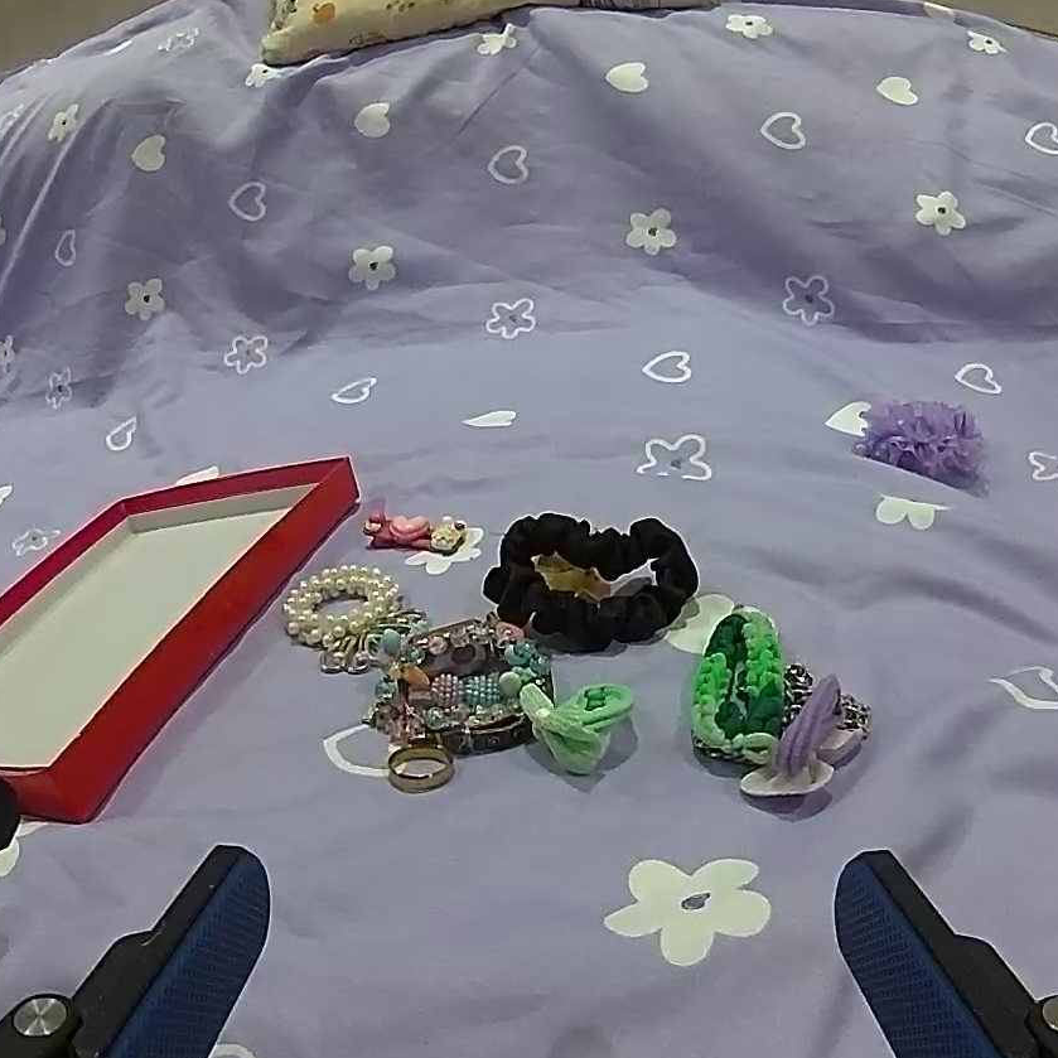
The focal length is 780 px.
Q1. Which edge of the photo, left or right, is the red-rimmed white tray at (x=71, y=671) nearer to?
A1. left

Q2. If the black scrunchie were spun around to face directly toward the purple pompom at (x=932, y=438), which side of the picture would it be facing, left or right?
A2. right

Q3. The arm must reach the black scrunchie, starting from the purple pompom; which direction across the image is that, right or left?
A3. left

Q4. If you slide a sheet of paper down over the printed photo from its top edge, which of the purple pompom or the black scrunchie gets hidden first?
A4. the purple pompom

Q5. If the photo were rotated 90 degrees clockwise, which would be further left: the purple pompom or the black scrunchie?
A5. the black scrunchie

